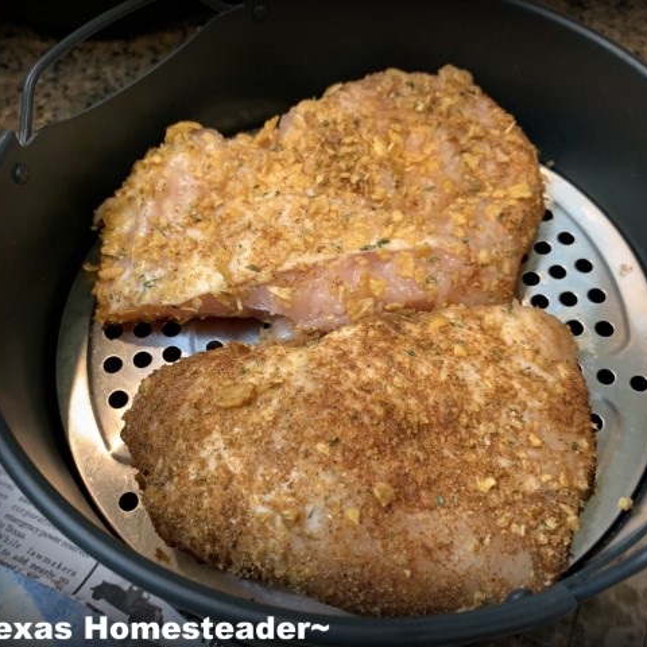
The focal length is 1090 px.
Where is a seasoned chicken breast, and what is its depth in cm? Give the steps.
Position in the image: (378, 457)
Edges: (135, 465), (592, 453)
Apparent span = √((592 - 135)² + (465 - 453)²) = 457 px
Physical span ≈ 14.3 cm
Depth = focal length · physical span / apparent span = 1090 · 14.3 / 457 = 34.1 cm
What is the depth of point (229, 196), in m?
0.39
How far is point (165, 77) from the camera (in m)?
0.41
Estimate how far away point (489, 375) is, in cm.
35.6
